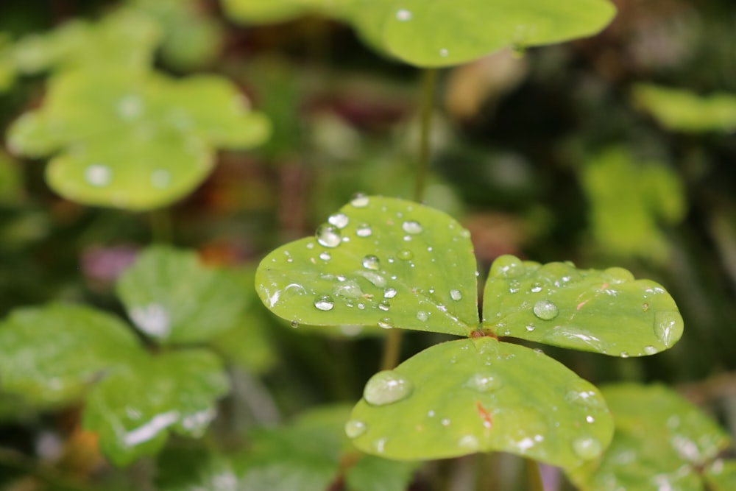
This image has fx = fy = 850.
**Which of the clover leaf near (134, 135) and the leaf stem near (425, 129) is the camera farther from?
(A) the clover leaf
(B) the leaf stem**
A

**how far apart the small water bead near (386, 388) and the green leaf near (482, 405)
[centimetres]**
0.7 centimetres

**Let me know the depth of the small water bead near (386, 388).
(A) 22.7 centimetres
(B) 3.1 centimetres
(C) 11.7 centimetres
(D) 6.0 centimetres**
D

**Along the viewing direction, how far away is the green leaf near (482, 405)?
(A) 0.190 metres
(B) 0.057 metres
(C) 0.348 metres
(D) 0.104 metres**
B

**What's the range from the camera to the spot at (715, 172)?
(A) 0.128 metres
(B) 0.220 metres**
A

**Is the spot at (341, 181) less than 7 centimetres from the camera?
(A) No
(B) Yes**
A

